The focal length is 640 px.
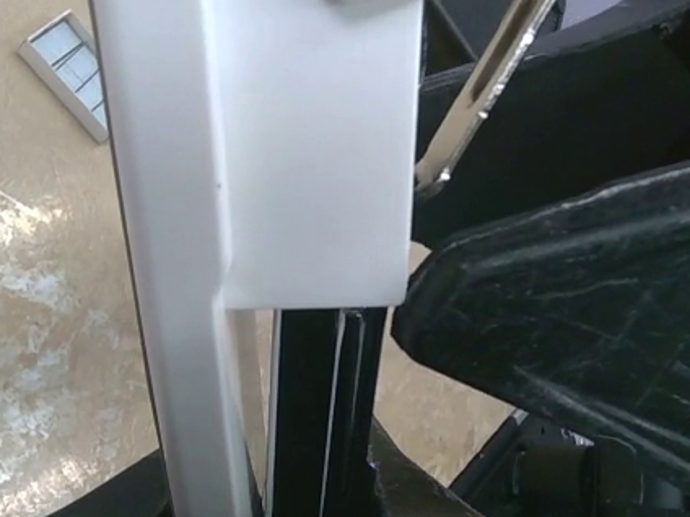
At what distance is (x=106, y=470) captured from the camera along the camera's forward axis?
0.914ft

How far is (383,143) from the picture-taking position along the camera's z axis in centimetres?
5.9

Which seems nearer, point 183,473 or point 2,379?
point 183,473

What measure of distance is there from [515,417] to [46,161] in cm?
41.5

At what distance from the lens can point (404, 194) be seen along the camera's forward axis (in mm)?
61

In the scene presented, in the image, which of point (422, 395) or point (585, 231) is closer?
point (585, 231)

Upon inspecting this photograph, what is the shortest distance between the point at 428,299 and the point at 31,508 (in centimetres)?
25.5

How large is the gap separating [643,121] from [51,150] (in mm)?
254

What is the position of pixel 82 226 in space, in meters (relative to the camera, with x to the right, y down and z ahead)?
(-0.123, -0.015, 0.294)

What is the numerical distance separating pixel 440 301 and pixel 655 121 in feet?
0.282

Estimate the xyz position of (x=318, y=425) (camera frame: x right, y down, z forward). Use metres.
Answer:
(-0.003, 0.020, 0.073)

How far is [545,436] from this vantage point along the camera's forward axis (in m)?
0.551

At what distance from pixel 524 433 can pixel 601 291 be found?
0.504m

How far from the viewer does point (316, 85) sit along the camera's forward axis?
0.185ft

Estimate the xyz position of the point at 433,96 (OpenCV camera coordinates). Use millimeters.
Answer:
(15, -28, 111)

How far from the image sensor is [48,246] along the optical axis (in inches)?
11.03

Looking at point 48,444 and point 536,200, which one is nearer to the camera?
point 536,200

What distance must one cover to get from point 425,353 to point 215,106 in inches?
1.24

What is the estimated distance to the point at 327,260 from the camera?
0.063 m

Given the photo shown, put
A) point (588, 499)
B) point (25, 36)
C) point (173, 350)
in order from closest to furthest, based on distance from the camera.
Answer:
point (173, 350)
point (25, 36)
point (588, 499)

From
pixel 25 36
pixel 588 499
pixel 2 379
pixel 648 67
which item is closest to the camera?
pixel 648 67

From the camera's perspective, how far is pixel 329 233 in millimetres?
61

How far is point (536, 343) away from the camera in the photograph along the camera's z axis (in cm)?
6.6
